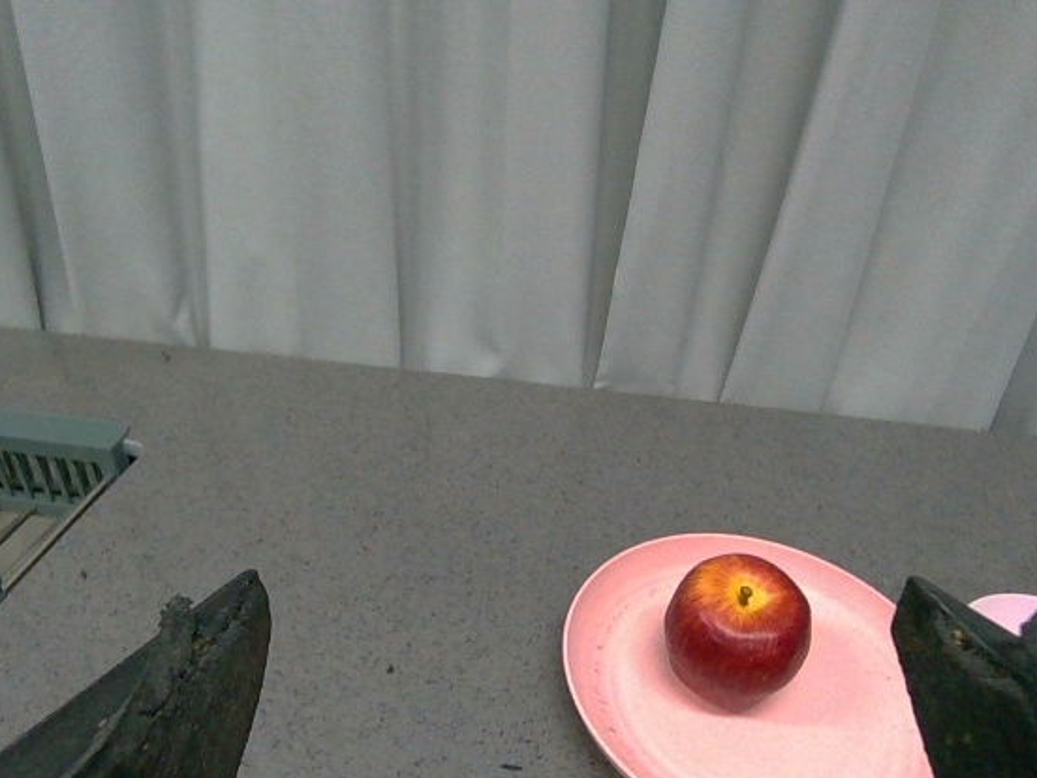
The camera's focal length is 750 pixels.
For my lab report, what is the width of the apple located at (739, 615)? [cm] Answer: 7
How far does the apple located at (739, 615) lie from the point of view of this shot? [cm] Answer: 40
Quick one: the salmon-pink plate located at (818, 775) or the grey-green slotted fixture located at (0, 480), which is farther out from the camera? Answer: grey-green slotted fixture
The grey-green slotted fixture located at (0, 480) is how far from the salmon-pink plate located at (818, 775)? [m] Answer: 0.70
